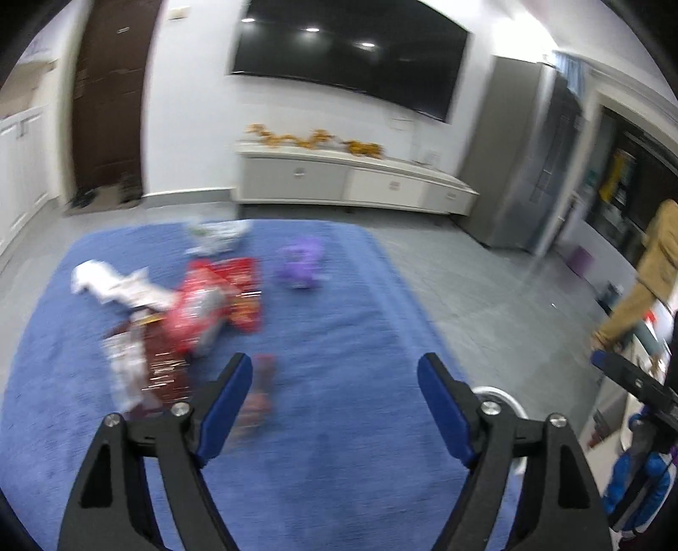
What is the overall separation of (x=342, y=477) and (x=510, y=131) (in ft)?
7.547

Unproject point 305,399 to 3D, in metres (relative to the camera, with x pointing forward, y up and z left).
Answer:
(0.224, -0.105, 0.027)

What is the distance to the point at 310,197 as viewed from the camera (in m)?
1.428

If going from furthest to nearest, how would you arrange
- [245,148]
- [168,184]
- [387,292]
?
[168,184] > [245,148] > [387,292]

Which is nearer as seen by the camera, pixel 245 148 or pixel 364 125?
pixel 245 148

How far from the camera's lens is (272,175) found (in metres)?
1.245

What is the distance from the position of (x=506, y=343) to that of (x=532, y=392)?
0.294 meters

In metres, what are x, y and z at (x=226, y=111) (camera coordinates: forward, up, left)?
(1.141, 0.987, 0.617)

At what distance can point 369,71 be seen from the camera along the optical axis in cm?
117.5

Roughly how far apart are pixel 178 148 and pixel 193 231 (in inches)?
53.49

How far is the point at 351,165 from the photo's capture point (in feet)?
4.515

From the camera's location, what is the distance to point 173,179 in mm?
1287

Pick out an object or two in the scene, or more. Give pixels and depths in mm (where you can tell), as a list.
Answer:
- white TV cabinet [351,182]: 1453 mm
- blue cloth-covered table [339,321]: 308 mm
- wall TV [348,55]
- purple wrapper [301,264]: 313 mm
- brown door [110,93]
- small dark wrapper [260,381]: 228 mm

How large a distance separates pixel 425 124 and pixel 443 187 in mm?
518

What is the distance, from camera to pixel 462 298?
1.278 meters

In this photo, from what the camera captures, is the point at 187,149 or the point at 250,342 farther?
the point at 187,149

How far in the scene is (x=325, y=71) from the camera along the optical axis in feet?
3.647

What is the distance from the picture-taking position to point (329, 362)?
262 millimetres
